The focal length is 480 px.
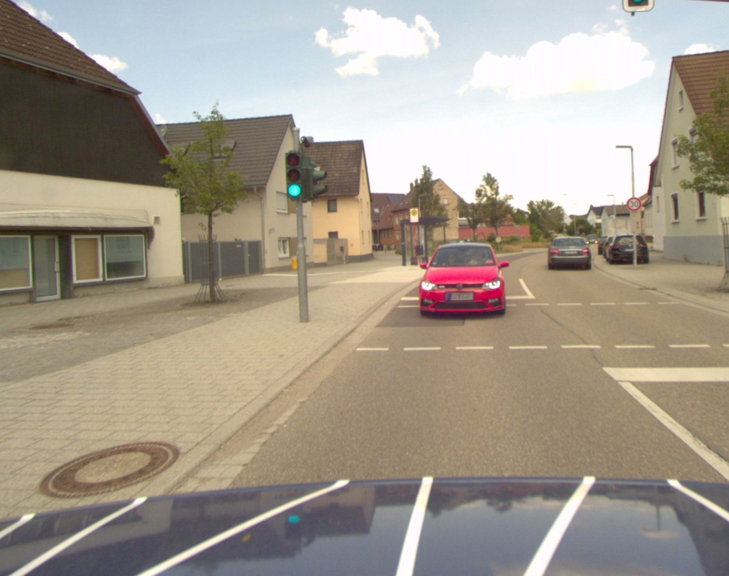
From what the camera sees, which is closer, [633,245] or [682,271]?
[682,271]

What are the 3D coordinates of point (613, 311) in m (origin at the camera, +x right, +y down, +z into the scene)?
(5.15, 0.50, 9.27)

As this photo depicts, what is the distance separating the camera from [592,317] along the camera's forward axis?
345 inches

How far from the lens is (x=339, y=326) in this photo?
9.25m

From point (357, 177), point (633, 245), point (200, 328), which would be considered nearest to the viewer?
point (200, 328)

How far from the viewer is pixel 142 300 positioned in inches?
643

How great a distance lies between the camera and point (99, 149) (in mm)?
17487

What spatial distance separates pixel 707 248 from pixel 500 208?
26.4m

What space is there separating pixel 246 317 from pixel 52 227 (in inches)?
331

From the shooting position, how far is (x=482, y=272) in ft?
31.5

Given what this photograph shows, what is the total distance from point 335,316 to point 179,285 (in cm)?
1227

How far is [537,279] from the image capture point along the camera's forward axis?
15972 millimetres

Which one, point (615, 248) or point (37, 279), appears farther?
point (615, 248)

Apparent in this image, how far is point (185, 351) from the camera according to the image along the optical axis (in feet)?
26.0

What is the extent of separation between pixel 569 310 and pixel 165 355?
7.51m

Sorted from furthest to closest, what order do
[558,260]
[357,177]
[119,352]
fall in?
[357,177] > [558,260] > [119,352]

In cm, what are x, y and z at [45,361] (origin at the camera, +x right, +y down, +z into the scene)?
(-457, 102, 787)

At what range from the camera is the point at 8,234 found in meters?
15.3

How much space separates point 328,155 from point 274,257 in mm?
17102

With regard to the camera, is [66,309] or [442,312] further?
[66,309]

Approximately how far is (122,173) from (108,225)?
8.02 feet

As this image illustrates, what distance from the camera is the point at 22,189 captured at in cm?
1562

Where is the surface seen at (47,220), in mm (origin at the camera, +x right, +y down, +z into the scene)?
(-9233, -2116, 15520)
